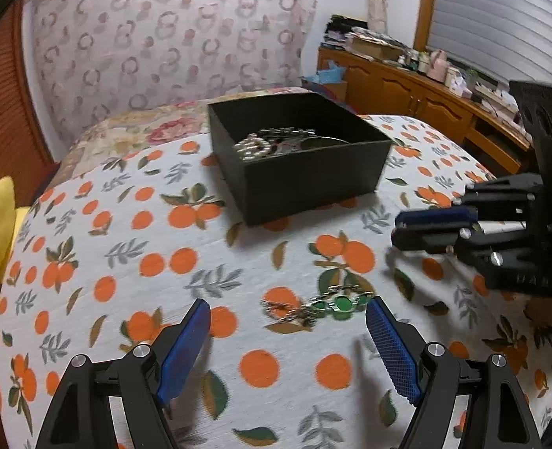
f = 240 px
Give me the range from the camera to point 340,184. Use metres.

approx. 0.187 metres

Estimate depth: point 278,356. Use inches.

approx. 4.6 inches

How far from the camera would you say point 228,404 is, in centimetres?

approx. 9.8 centimetres

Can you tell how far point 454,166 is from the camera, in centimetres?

approx. 27.6 centimetres

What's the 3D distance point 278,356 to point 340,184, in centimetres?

approx. 13.4 centimetres

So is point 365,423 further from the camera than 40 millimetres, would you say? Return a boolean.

true

